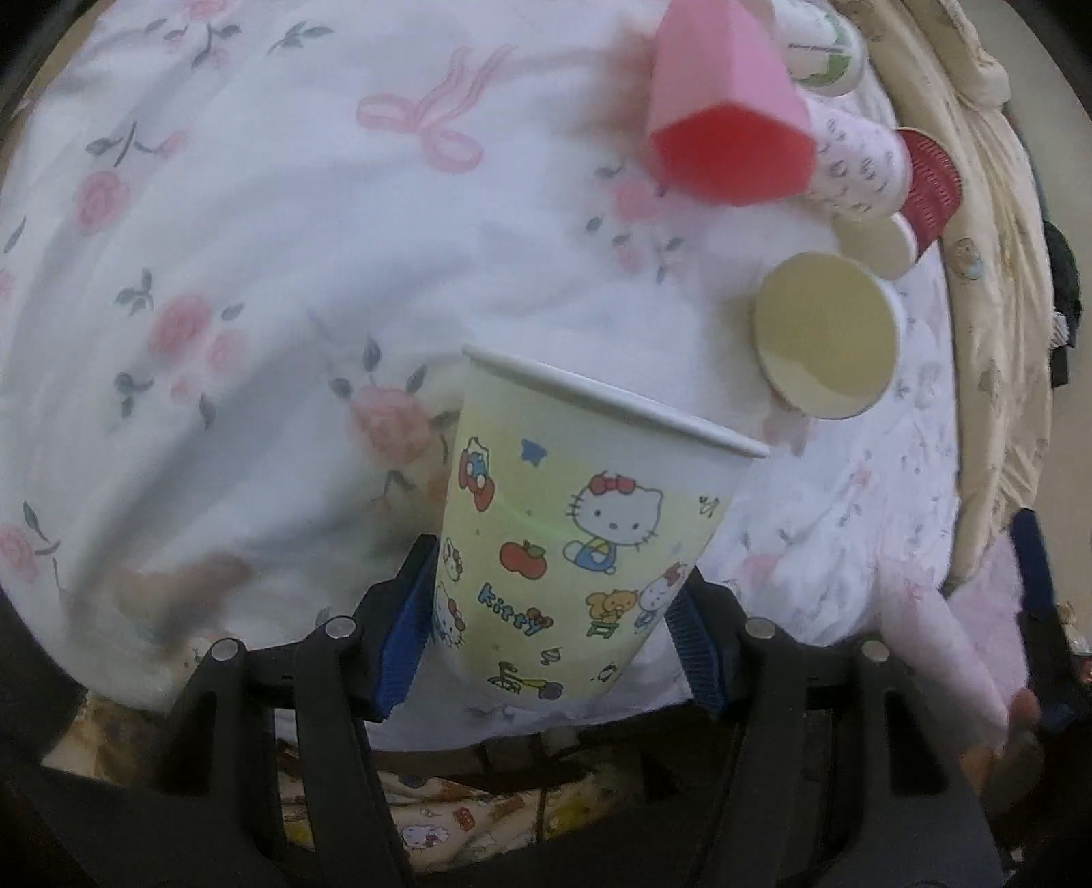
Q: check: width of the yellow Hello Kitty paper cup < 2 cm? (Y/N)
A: N.
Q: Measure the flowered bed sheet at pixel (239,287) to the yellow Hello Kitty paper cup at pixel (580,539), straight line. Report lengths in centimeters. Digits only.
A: 10.5
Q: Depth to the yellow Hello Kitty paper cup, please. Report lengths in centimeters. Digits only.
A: 6.9
